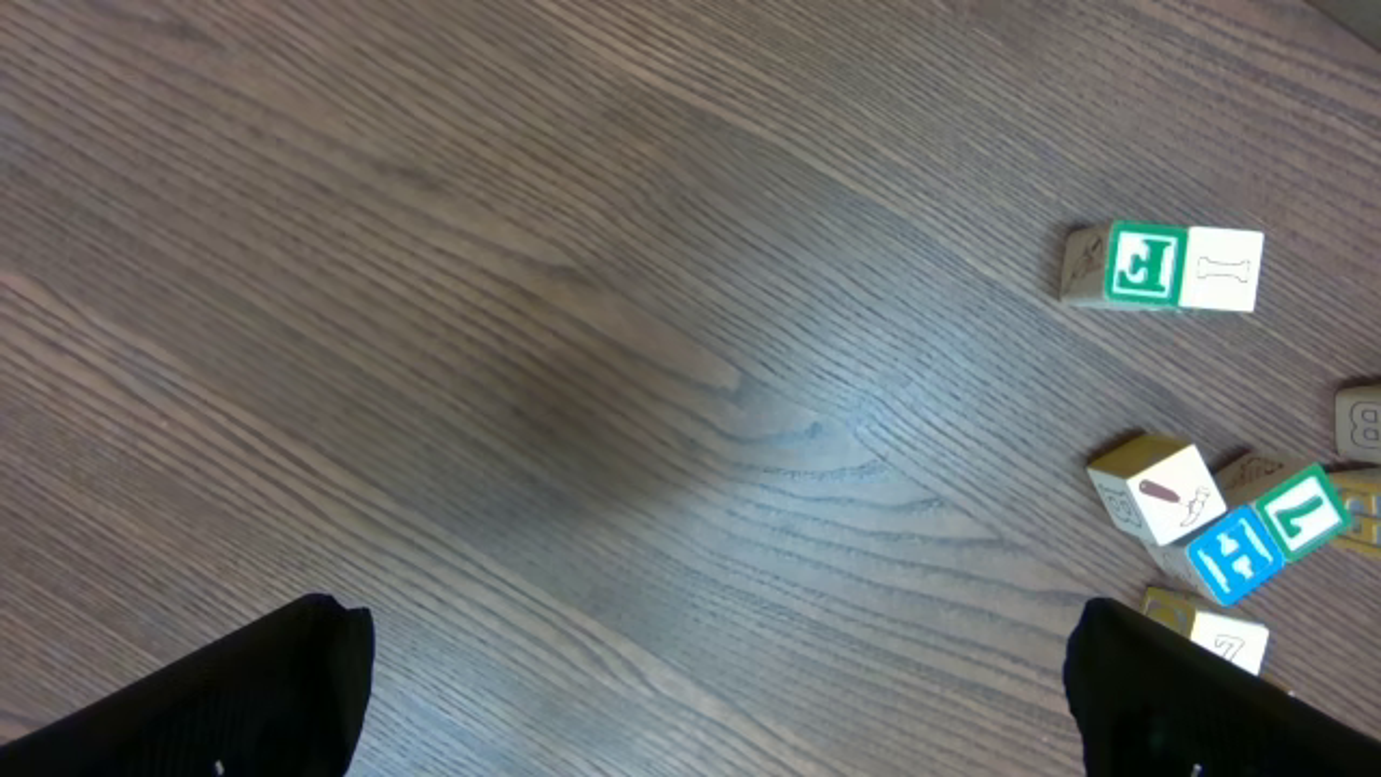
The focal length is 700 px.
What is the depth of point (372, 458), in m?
0.294
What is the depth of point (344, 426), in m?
0.292
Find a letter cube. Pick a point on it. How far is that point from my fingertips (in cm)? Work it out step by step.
Where the fingertips would meet: at (687, 638), depth ≈ 9.5 cm
Letter cube: at (1138, 266), depth ≈ 26.3 cm
Ahead = object depth - fingertip depth = 26.3 - 9.5 = 16.8 cm
Right of the fingertips ≈ 16.9 cm
Down from the fingertips ≈ -8.1 cm
Distance = √(ahead² + right² + down²) = √(16.8² + 16.9² + (-8.1)²) = 25.2 cm
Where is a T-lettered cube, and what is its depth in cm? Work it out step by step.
Position in the image: (1153, 478)
Edge pixels: (1131, 440), (1182, 535)
Apparent span = √((1182 - 1131)² + (535 - 440)²) = 108 px
Actual span ≈ 4.1 cm
Depth = focal length · actual span / apparent span = 700 · 4.1 / 108 = 26.6 cm
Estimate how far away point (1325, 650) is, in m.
0.306
